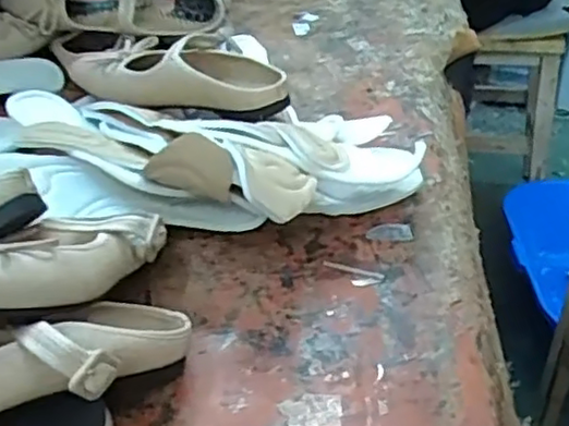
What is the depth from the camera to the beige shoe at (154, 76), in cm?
70.6
